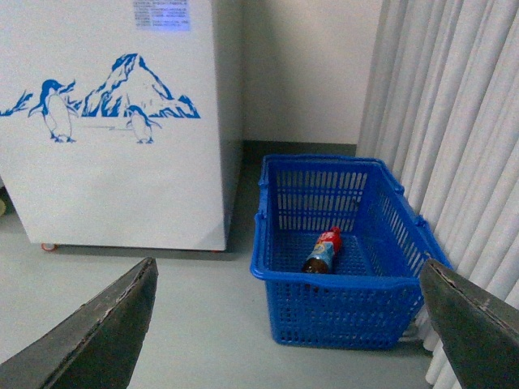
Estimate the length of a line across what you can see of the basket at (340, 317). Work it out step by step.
True span ~ 32.4 cm
Opposite edges: (254, 245), (449, 261)
Apparent span = sqrt((449 - 254)**2 + (261 - 245)**2) = 196 px
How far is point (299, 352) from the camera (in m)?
0.664
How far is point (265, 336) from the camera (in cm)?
69.5
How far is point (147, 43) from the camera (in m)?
0.563
